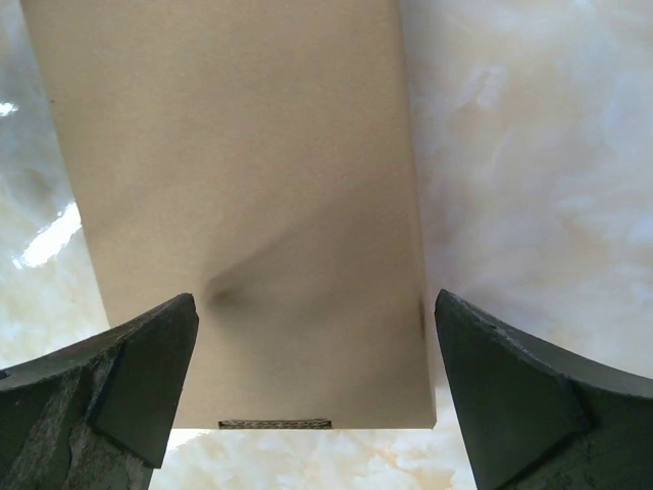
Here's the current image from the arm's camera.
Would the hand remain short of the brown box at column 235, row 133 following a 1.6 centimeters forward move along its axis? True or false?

true

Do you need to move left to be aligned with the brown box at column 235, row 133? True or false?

true

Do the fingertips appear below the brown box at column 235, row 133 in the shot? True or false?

true

